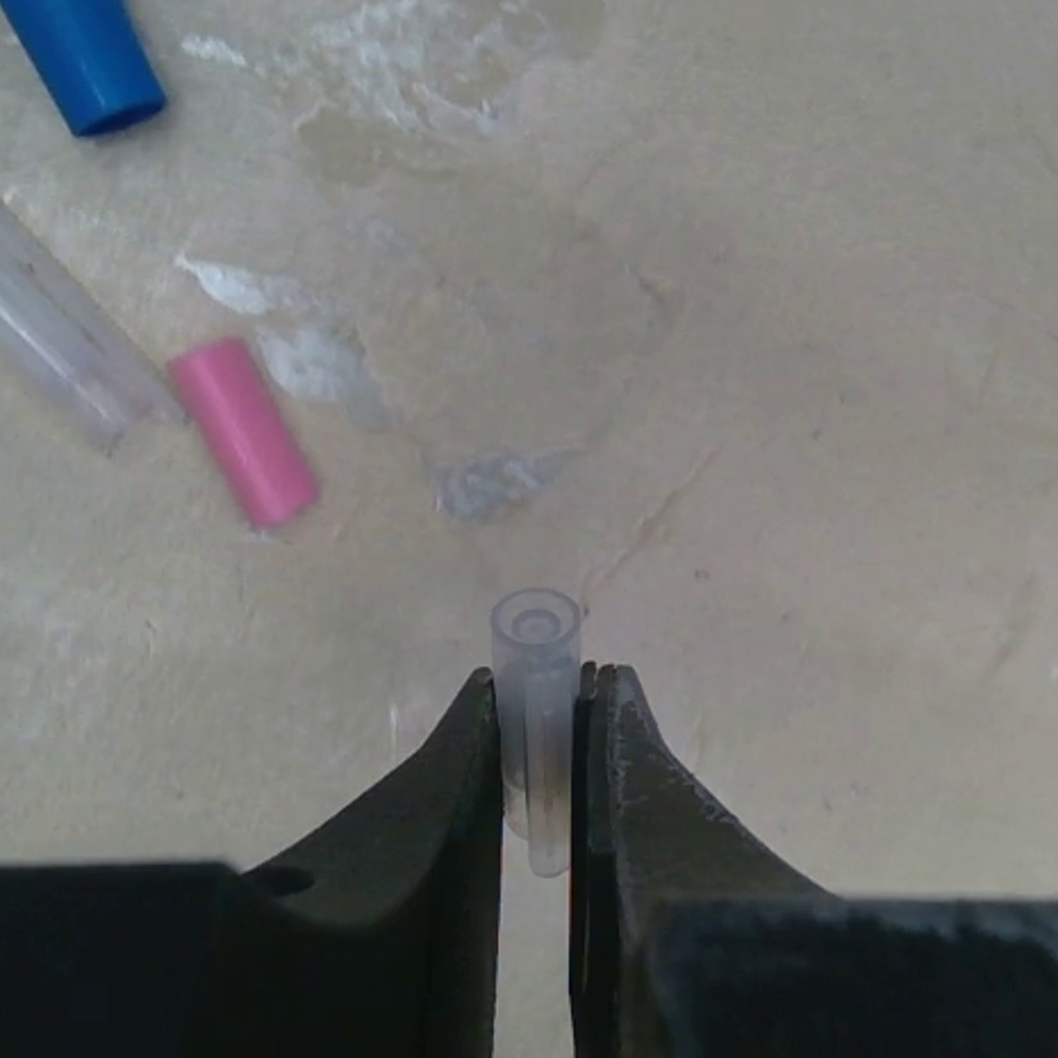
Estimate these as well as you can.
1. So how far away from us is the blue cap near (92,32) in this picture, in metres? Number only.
0.137
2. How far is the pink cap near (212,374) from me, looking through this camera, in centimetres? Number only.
15.7
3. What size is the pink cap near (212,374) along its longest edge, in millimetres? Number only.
31
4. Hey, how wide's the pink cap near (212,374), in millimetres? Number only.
12
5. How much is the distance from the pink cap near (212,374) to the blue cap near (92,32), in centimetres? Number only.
5.1
